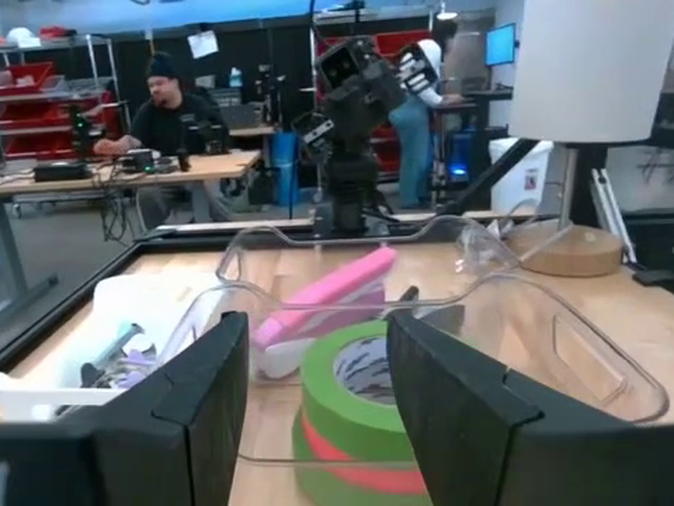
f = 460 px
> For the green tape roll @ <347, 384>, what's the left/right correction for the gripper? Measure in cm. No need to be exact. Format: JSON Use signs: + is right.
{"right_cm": 3}
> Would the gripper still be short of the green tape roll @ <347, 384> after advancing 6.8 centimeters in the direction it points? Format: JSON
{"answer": true}
